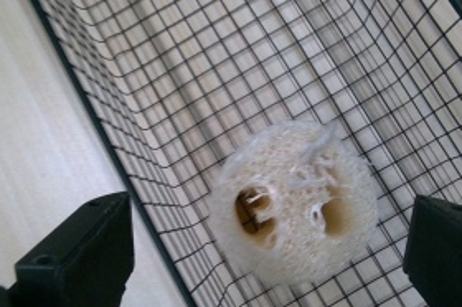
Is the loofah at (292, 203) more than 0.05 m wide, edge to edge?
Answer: Yes.
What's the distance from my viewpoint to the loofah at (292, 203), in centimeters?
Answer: Roughly 13.3 cm from the viewpoint.
